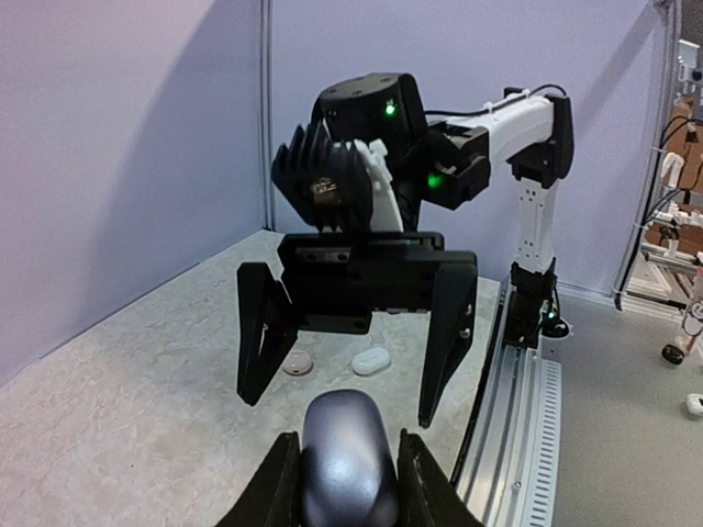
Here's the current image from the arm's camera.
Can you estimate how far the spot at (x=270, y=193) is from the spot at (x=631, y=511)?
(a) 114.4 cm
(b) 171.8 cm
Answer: (a)
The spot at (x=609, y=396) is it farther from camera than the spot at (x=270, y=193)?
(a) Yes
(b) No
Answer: (b)
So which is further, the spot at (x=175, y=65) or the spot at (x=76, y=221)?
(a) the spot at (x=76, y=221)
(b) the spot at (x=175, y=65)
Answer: (b)
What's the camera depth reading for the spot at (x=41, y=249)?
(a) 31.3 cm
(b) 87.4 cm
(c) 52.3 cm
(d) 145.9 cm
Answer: (c)
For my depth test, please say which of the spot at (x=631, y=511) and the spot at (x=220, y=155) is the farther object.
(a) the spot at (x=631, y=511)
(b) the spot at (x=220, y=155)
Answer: (b)
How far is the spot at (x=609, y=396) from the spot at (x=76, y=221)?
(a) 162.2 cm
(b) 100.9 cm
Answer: (b)
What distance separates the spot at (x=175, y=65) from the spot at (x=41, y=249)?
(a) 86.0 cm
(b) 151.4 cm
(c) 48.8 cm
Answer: (c)
